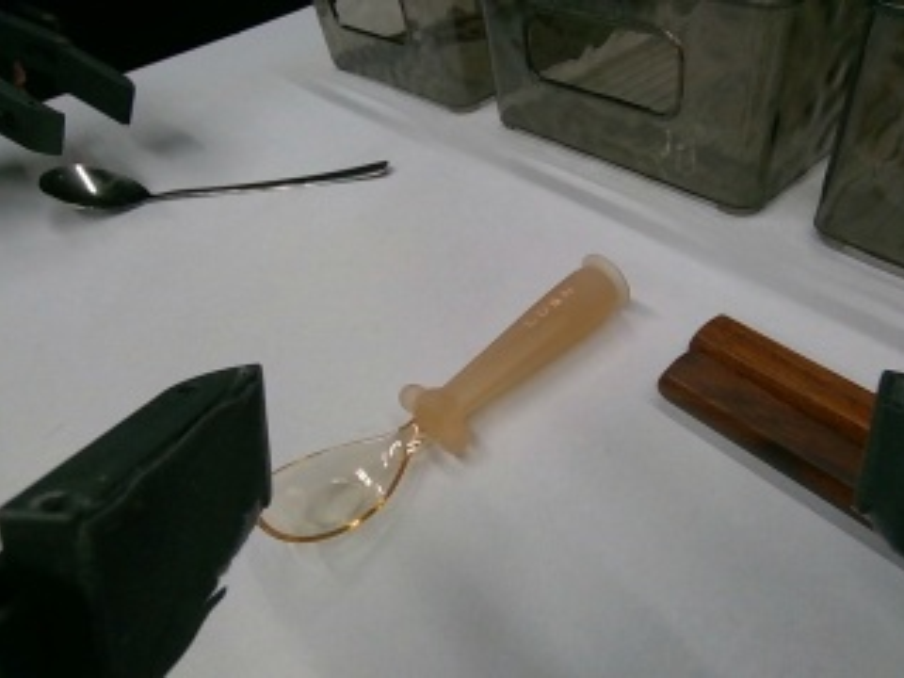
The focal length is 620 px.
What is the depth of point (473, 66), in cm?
31.8
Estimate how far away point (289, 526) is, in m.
0.17
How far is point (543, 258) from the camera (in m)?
0.23
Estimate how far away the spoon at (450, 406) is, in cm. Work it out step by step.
True size ≈ 12.9 cm
Opposite edges: (267, 532), (626, 286)
Apparent size = √((626 - 267)² + (532 - 286)²) = 435 px
Distance from the camera = focal length · true size / apparent size = 620 · 12.9 / 435 = 18.4 cm
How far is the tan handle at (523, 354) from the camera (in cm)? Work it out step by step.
True size ≈ 7.7 cm
Opposite edges: (423, 427), (622, 283)
Apparent size = √((622 - 423)² + (427 - 283)²) = 246 px
Distance from the camera = focal length · true size / apparent size = 620 · 7.7 / 246 = 19.4 cm
